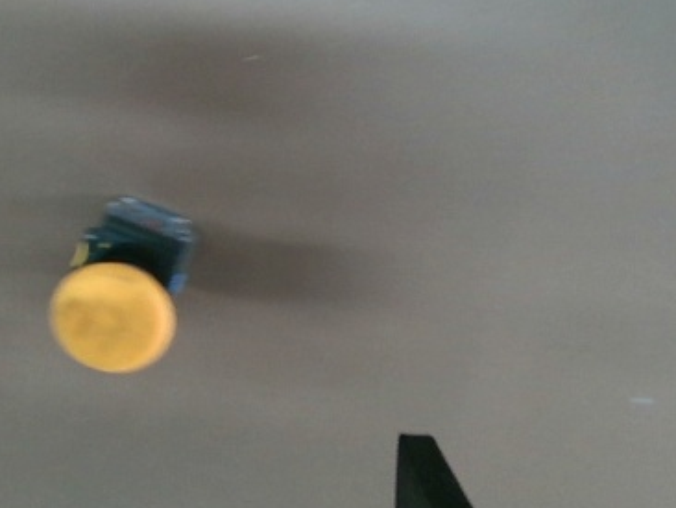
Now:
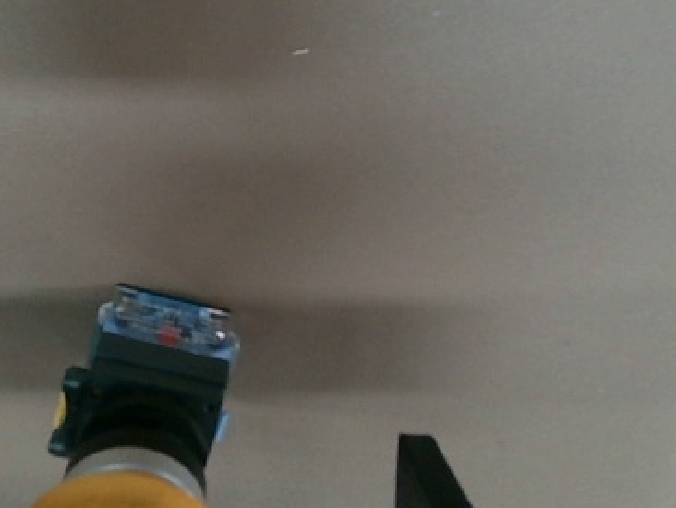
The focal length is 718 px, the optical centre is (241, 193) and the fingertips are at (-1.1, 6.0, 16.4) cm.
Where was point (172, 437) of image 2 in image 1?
[147, 267]
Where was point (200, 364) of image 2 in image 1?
[170, 242]
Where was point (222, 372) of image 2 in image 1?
[184, 248]
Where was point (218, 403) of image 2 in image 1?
[179, 265]
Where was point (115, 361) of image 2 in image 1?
[114, 230]
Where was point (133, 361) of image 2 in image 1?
[126, 232]
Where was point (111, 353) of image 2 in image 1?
[112, 226]
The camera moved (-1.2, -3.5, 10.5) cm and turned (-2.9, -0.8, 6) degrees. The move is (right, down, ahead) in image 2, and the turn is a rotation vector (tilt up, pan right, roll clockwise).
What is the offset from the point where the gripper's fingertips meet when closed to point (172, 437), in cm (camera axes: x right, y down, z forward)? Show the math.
Same point in image 1: (147, 267)
Lens distortion: small
With the camera's turn undone = (147, 267) rotated by (2.9, 0.8, -6) degrees = (164, 239)
Parallax in y = 239 − 437 = -198 px
Pixels from centre = 239 − 193 = 46 px
Depth = (focal length × move down − pixels from centre × move ahead) / parallax = (718 × (-3.5) − 46 × 10.5) / (-198) = (-2513 − 483) / (-198) = -2996 / (-198) = 15.1 cm
Right of the camera = (x − centre x) × depth / focal length = (172 − 241) × 15.1 / 718 = -1.5 cm
Down from the camera = (y − centre y) × depth / focal length = (437 − 193) × 15.1 / 718 = 5.1 cm
From the fingertips = (right, down, depth) − fingertips = (-1.5, 5.1, 15.1) − (-1.1, 6.0, 16.4) = (-0.4, -0.9, -1.3) cm
Between the fingers? yes
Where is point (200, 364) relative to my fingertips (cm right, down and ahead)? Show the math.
Same point in image 1: (170, 242)
Lens distortion: small
With the camera's turn undone = (170, 242) rotated by (2.9, 0.8, -6) degrees = (184, 212)
Parallax in y = 212 − 364 = -152 px
Pixels from centre = 212 − 193 = 19 px
Depth = (focal length × move down − pixels from centre × move ahead) / parallax = (718 × (-3.5) − 19 × 10.5) / (-152) = (-2513 − 199.5) / (-152) = -2712.5 / (-152) = 17.8 cm
Right of the camera = (x − centre x) × depth / focal length = (200 − 241) × 17.8 / 718 = -1.0 cm
Down from the camera = (y − centre y) × depth / focal length = (364 − 193) × 17.8 / 718 = 4.2 cm
From the fingertips = (right, down, depth) − fingertips = (-1.0, 4.2, 17.8) − (-1.1, 6.0, 16.4) = (0.1, -1.8, 1.4) cm
Between the fingers? no
